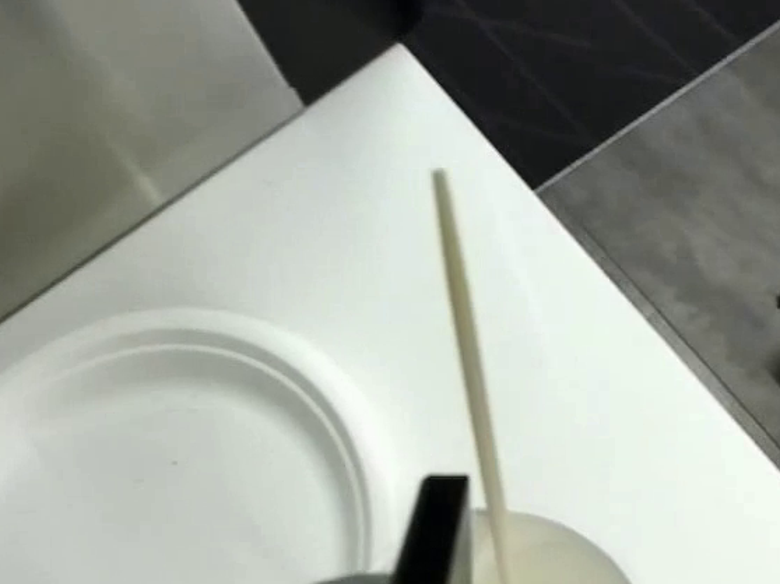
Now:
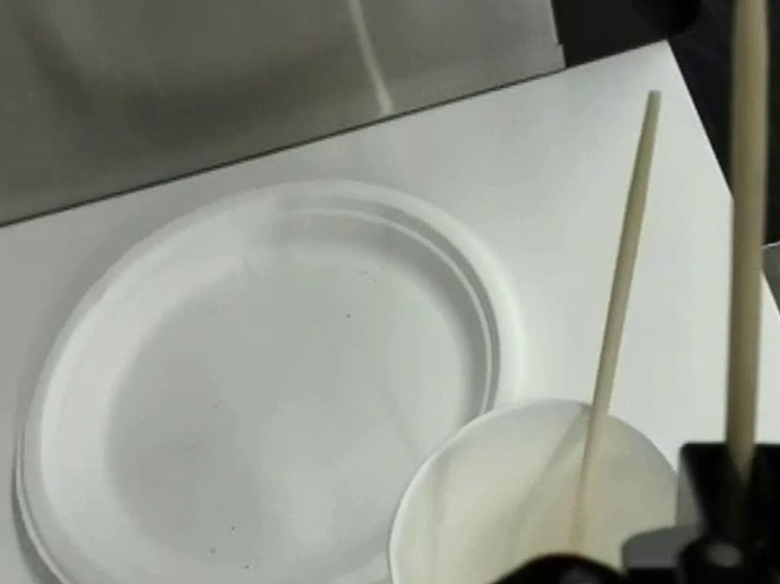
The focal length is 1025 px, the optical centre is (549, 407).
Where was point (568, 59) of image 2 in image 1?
[305, 99]
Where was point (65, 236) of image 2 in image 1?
out of view
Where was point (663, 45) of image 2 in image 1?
[398, 48]
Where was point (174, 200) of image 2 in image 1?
out of view
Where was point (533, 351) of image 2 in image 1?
[388, 426]
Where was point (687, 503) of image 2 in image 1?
on the gripper
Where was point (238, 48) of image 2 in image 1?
out of view
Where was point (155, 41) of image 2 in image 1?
out of view
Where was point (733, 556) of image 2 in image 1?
on the gripper
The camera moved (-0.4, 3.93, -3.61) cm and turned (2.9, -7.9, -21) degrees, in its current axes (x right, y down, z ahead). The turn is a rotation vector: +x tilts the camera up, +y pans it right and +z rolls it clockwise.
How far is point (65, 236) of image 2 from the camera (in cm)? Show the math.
Same point in image 1: out of view, so can't triangulate
Depth ≈ 53.0 cm
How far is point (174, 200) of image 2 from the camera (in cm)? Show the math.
Same point in image 1: out of view, so can't triangulate
Depth ≈ 53.0 cm
